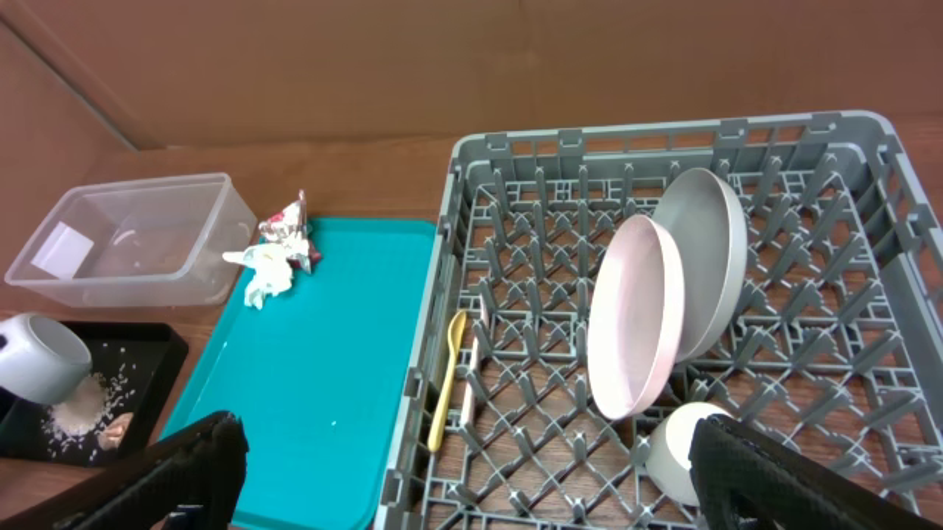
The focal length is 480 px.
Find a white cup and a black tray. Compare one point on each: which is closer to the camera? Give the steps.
White cup: pixel (44, 352), depth ≈ 54.4 cm
Black tray: pixel (155, 346), depth ≈ 67.9 cm
Comparison: 54.4 < 67.9
Closer: white cup
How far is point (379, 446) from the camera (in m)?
0.532
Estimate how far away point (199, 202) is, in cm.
75.6
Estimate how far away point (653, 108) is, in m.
0.686
